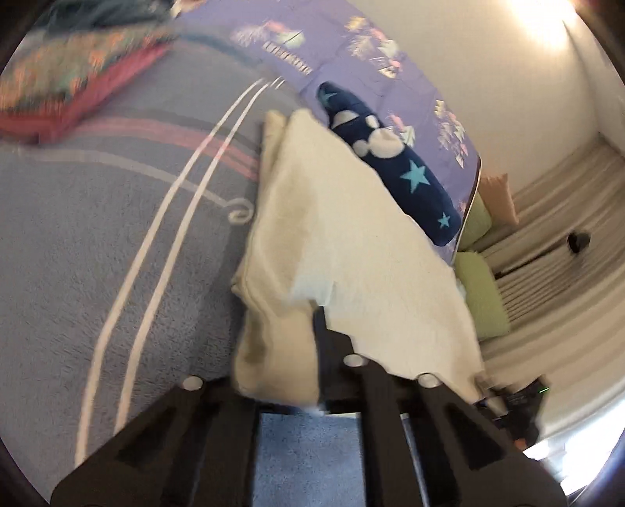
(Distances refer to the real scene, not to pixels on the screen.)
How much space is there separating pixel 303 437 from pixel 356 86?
0.900 meters

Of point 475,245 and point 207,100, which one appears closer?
point 207,100

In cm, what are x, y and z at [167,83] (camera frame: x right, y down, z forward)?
(-16.1, -19.3, 18.4)

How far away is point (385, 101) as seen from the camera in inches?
29.59

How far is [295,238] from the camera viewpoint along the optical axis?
119mm

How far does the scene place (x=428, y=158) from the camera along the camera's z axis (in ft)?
2.948

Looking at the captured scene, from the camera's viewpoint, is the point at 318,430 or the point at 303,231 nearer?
the point at 318,430

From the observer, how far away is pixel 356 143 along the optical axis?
0.362m

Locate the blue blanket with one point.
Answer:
[97,233]

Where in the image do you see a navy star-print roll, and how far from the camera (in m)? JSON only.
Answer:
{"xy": [395, 155], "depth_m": 0.358}

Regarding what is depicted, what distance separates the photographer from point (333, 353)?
0.274 ft

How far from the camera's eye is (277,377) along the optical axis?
7.1 cm

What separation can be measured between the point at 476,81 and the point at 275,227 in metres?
1.506

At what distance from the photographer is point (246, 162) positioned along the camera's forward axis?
150mm

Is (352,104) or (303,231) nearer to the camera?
(303,231)

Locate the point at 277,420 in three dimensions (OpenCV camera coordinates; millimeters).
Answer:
(-13, 67, 79)

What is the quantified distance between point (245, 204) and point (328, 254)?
0.054 meters

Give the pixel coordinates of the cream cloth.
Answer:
[351, 233]

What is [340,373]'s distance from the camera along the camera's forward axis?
75 mm

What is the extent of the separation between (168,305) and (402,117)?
1.015 m
